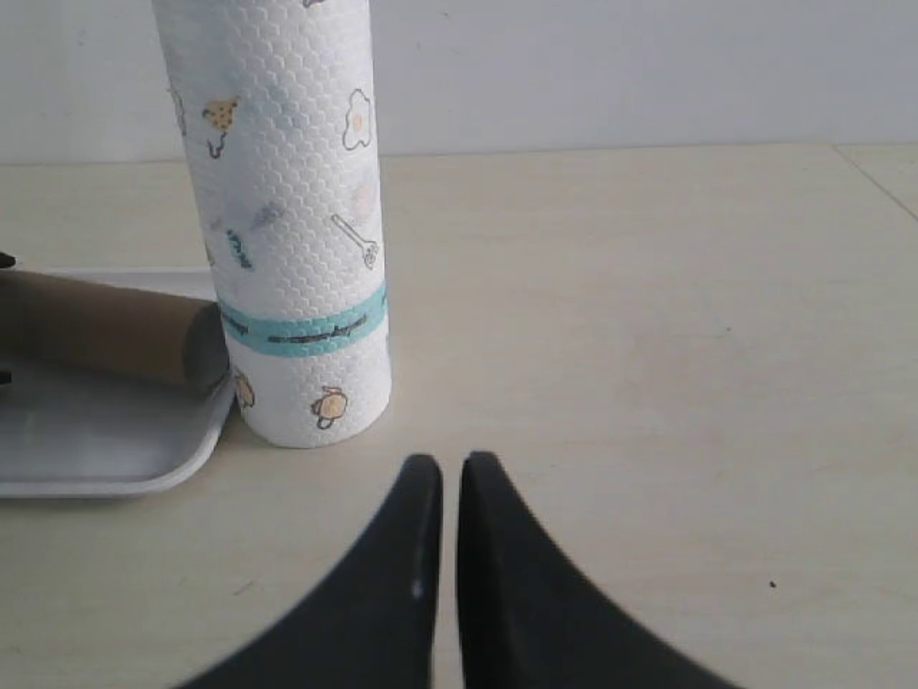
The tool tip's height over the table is 17 centimeters.
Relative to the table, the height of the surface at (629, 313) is 0 centimeters.
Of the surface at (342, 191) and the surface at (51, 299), the surface at (342, 191) is higher.
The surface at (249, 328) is 7 centimeters above the table.
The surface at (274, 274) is 11 centimeters above the table.
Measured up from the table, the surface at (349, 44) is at 20 centimeters.
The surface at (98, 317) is 4 centimeters above the table.
